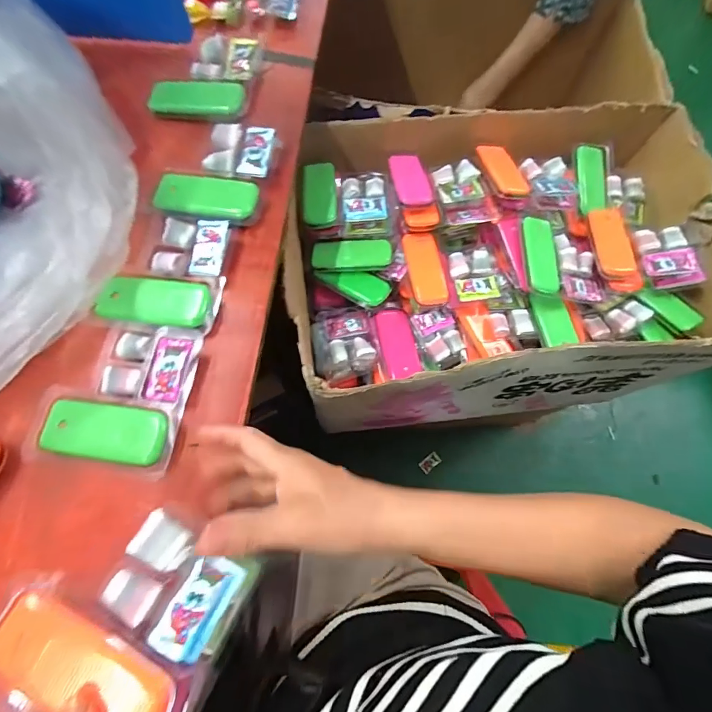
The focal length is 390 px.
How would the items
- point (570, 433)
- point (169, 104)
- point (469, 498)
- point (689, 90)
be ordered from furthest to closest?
point (689, 90) > point (570, 433) > point (169, 104) > point (469, 498)

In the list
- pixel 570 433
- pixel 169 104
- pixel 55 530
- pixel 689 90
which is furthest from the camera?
pixel 689 90

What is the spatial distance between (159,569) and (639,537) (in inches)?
11.96

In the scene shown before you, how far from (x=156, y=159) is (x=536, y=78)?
0.74m

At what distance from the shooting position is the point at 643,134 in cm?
54.6

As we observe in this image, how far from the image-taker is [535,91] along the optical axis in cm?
77.4

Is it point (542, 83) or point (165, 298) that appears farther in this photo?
point (542, 83)

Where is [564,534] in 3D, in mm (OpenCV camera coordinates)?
(144, 123, 269)

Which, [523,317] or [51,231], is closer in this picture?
[51,231]

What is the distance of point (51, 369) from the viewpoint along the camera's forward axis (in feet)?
1.10

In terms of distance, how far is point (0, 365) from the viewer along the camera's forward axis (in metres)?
0.28

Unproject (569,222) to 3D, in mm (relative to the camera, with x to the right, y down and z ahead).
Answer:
(302, -189, 554)

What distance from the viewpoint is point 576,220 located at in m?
0.55

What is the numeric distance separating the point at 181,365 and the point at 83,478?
121 millimetres

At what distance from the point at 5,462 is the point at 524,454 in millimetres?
986

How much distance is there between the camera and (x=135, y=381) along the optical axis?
333 mm

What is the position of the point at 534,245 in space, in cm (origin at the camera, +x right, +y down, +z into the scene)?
(23.0, -14.3, 50.2)

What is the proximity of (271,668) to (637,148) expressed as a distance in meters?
0.77

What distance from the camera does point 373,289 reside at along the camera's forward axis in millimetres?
519

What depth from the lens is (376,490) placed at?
0.824 feet

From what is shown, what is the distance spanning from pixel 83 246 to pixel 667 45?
1.98 m

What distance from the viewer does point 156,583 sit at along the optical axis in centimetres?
23.1
